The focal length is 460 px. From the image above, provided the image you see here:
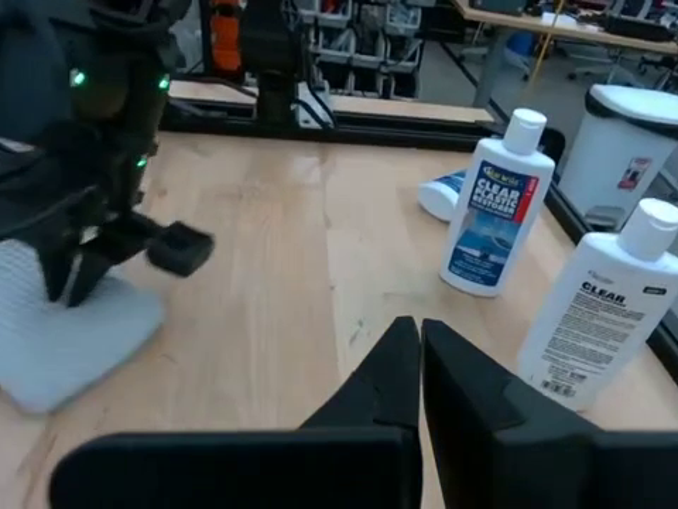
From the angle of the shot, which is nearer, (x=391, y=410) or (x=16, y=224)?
(x=391, y=410)

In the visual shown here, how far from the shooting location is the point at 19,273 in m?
0.41

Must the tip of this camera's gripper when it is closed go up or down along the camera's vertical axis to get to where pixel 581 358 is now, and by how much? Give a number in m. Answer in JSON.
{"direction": "down", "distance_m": 0.057}

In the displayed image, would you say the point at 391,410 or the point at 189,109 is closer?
the point at 391,410

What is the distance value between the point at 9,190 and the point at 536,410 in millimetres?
317

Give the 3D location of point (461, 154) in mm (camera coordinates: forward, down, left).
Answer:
(690, -153, -188)

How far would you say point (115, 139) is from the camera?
0.31m

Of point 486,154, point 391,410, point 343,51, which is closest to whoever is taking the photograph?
point 391,410

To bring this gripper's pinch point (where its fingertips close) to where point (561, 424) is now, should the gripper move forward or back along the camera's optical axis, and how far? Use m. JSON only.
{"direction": "back", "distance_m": 0.051}

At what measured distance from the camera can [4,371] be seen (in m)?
0.34

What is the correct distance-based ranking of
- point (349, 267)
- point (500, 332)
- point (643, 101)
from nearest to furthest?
point (500, 332), point (349, 267), point (643, 101)

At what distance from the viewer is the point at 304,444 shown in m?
0.04

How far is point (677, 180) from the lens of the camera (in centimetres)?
265.2

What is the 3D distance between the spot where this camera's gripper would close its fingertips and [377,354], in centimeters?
2.8

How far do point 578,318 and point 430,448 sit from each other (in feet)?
0.46

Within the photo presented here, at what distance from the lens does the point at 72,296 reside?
1.234 ft

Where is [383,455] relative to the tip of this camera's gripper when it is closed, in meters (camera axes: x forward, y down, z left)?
(-0.073, -0.005, 0.016)

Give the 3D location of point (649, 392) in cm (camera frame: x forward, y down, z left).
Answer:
(37.4, 12.0, -27.0)

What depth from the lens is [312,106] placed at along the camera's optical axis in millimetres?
684

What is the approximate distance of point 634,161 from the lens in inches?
75.28

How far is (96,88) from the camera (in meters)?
0.26

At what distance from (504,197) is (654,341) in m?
0.21

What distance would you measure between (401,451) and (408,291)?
0.42 meters

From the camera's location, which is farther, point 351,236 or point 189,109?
point 189,109

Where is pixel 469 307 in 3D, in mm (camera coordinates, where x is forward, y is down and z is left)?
(437, 52, -128)

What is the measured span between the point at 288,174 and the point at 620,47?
2.23 meters

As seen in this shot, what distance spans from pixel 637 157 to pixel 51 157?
220.9 centimetres
